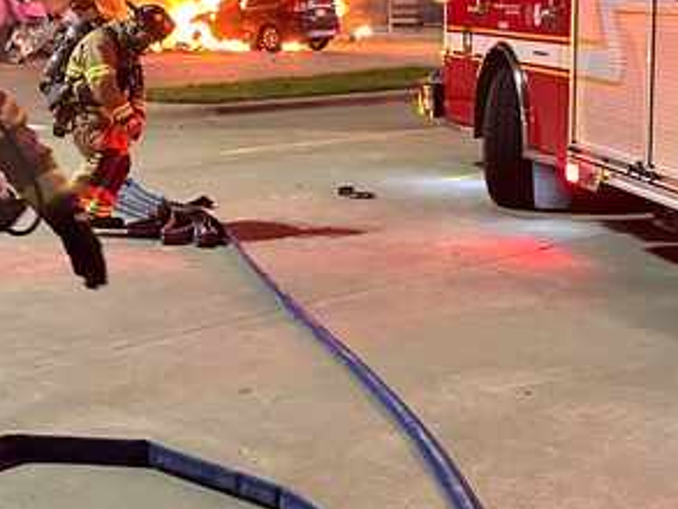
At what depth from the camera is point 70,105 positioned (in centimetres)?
896

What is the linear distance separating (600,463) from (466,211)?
5190 millimetres

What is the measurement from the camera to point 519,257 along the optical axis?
8394 mm

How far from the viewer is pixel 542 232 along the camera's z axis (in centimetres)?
922

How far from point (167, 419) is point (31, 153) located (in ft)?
6.38

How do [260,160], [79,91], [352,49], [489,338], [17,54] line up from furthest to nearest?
1. [352,49]
2. [17,54]
3. [260,160]
4. [79,91]
5. [489,338]

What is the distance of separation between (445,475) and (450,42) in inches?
265

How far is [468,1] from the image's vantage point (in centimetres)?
1057

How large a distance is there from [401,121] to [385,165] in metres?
3.99

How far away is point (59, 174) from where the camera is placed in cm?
370

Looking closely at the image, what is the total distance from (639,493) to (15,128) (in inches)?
86.9

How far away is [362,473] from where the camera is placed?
4.88m

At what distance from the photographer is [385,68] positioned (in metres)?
24.2

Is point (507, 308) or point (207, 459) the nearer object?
point (207, 459)

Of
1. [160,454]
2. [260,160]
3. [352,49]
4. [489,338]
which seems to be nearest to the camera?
[160,454]

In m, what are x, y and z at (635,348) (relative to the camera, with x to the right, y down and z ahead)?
(1.25, 0.39, 6.40)

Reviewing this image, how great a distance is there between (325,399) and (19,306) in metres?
2.18

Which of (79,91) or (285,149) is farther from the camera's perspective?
(285,149)

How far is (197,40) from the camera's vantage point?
31.7m

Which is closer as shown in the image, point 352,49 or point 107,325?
point 107,325

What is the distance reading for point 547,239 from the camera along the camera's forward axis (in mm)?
8976

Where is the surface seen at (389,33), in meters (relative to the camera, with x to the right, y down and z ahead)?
(1.39, -6.03, 41.20)

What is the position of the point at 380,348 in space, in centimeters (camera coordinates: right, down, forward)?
(18, 39, 643)
